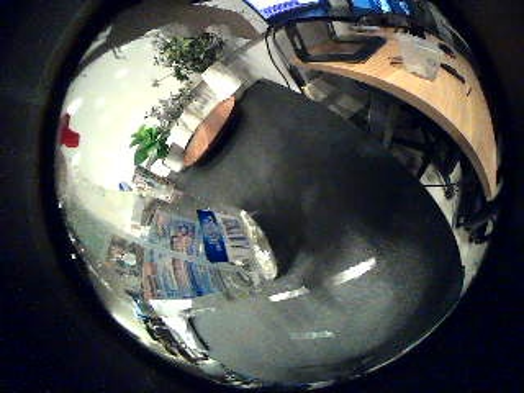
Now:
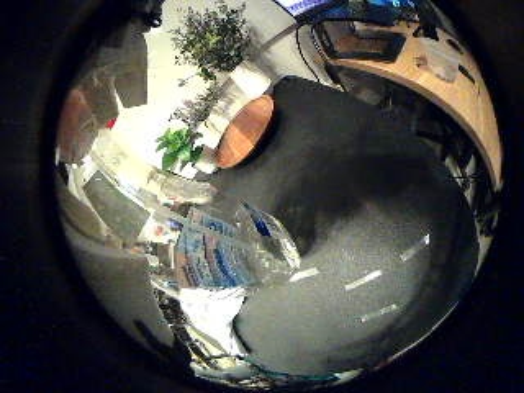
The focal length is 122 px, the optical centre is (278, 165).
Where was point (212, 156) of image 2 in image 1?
[180, 154]
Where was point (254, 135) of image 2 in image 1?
[211, 134]
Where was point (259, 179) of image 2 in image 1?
[212, 177]
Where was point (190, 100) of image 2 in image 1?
[164, 100]
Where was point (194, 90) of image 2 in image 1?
[168, 90]
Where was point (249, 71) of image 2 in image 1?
[221, 73]
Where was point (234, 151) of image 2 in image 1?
[196, 149]
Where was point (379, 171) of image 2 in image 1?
[313, 171]
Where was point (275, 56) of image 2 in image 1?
[251, 59]
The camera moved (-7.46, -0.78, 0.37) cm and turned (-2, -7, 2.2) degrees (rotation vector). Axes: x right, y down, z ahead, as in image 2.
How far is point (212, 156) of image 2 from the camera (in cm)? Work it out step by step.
Same point in image 1: (180, 154)
Lens distortion: too large to triangulate
Estimated depth ≈ 39.6 cm
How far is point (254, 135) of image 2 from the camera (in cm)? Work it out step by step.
Same point in image 1: (211, 134)
Lens distortion: too large to triangulate
Estimated depth ≈ 29.9 cm
